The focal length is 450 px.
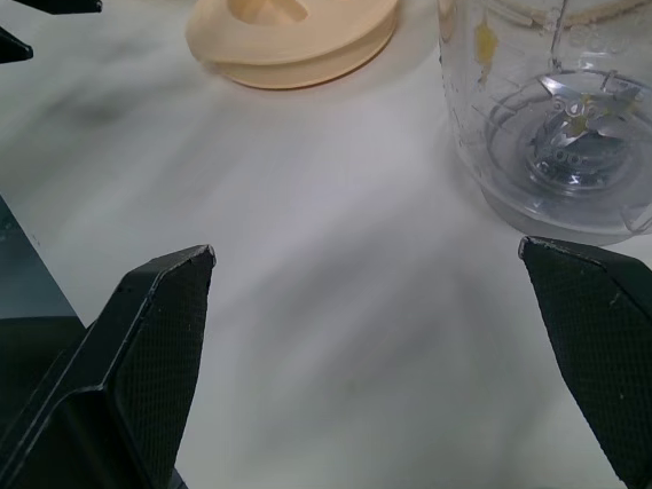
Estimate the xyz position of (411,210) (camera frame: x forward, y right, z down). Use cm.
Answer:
(19.0, 3.6, -1.4)

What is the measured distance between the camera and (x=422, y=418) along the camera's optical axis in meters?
0.143

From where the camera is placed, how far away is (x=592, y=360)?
77mm

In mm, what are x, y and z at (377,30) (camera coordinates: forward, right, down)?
(251, 29, -120)

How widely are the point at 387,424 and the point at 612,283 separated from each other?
0.302 ft

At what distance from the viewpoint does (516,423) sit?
0.133 meters

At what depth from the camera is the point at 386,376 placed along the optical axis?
15.4 cm

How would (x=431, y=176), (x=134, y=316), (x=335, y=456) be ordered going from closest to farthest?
1. (x=134, y=316)
2. (x=335, y=456)
3. (x=431, y=176)

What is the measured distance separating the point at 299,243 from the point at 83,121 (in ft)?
0.544

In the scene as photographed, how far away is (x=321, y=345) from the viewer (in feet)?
0.538

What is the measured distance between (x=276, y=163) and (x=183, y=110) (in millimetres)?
73

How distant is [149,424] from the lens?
0.213 ft

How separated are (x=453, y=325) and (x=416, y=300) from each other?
0.016 m

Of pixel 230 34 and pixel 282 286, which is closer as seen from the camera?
pixel 282 286

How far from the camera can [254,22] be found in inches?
10.80

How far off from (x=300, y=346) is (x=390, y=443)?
0.045 metres

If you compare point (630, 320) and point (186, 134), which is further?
point (186, 134)

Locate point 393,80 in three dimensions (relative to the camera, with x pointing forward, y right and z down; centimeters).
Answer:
(23.4, 3.5, -8.5)

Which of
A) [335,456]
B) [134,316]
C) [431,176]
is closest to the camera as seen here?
[134,316]

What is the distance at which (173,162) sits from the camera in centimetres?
23.0

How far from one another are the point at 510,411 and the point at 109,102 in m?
0.263

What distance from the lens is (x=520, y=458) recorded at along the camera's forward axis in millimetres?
128

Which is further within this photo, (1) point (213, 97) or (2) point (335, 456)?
(1) point (213, 97)
